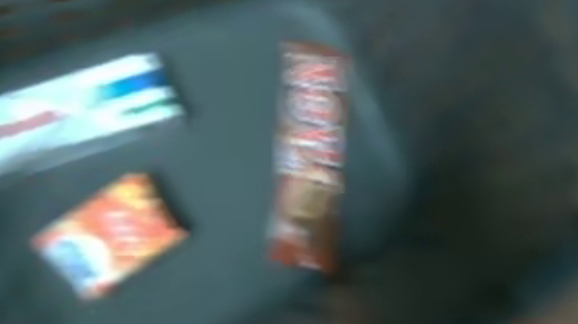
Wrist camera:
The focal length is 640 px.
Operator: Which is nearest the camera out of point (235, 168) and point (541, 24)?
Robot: point (541, 24)
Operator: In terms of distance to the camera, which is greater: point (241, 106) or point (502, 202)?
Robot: point (241, 106)
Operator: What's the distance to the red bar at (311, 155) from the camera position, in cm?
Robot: 48.2 centimeters
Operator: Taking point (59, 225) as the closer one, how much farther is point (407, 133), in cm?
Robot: 7.7 centimeters
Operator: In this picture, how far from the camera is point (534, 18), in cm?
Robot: 34.7 centimeters
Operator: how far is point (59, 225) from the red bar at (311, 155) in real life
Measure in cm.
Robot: 17.6 centimeters
